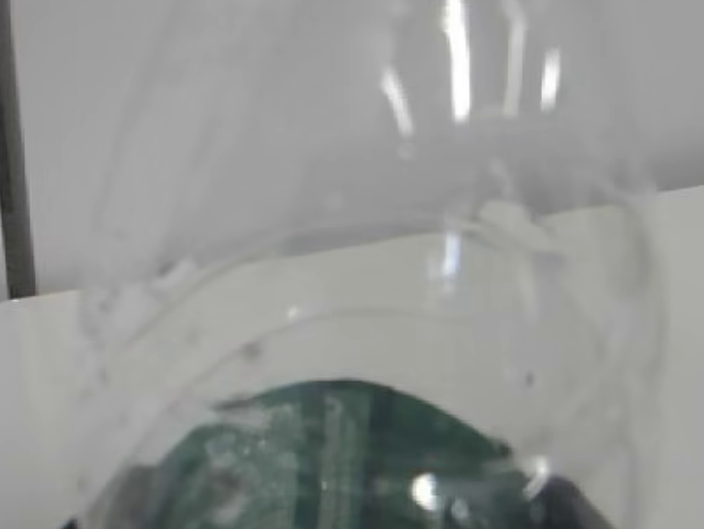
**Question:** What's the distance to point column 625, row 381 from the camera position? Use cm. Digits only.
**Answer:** 28

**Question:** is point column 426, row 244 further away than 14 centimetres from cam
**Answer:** yes

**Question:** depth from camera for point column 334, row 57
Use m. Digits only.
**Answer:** 0.30

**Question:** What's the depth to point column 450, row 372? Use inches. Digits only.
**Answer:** 11

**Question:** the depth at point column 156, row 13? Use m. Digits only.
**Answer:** 0.26

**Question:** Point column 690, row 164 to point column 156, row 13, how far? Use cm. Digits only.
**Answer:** 28

